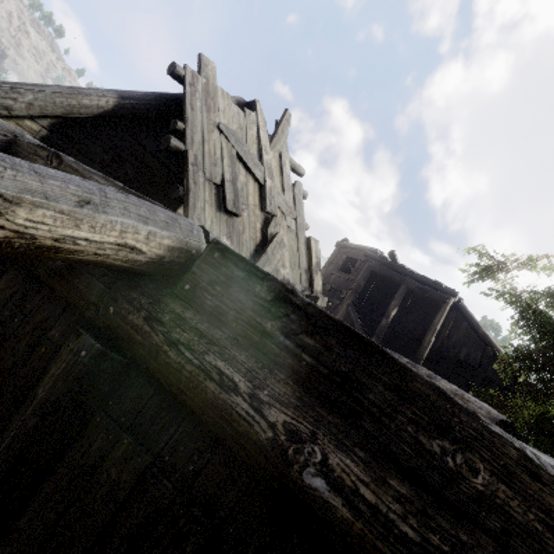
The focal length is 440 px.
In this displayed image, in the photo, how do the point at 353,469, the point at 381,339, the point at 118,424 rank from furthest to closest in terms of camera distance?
the point at 381,339
the point at 118,424
the point at 353,469

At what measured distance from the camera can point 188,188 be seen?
6.49m

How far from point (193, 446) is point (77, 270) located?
131 cm

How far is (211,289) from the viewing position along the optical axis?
2.52 meters

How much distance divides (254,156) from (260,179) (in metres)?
0.45

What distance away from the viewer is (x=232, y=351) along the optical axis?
233 cm

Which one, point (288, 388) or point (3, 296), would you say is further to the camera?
point (3, 296)

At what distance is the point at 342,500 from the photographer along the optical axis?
1.92m

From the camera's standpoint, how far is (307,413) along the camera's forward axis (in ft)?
6.98

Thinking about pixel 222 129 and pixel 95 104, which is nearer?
pixel 95 104

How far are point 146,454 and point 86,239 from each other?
45.9 inches

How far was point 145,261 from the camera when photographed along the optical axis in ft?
8.01

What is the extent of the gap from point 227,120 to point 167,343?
6.30m

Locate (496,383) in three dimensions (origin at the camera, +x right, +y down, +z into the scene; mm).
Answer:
(10919, 5313, 22343)

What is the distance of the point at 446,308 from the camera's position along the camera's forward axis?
2232cm

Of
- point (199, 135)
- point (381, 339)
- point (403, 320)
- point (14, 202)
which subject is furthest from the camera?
point (403, 320)

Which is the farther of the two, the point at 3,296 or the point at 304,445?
the point at 3,296

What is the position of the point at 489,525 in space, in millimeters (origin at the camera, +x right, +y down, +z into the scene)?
(852, 996, 1816)

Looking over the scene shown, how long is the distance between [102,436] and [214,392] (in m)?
0.78

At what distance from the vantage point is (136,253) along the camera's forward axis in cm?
234

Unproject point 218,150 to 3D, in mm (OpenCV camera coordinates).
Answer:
(-972, -2110, 7357)

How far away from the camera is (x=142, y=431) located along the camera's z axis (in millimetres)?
2430

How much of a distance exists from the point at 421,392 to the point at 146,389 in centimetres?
146
